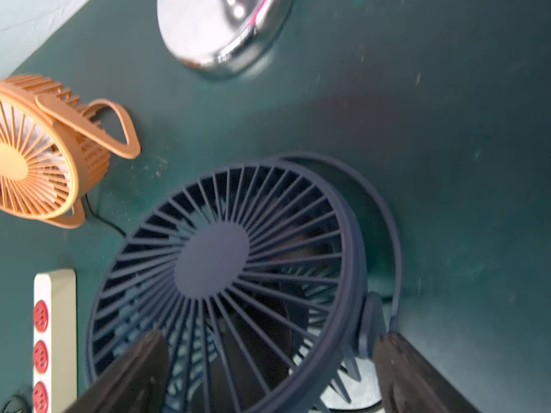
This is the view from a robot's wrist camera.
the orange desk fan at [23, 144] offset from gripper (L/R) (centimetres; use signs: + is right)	-23
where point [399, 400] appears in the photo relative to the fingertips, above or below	below
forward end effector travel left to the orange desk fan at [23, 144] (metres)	0.18
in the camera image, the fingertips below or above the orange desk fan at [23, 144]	below
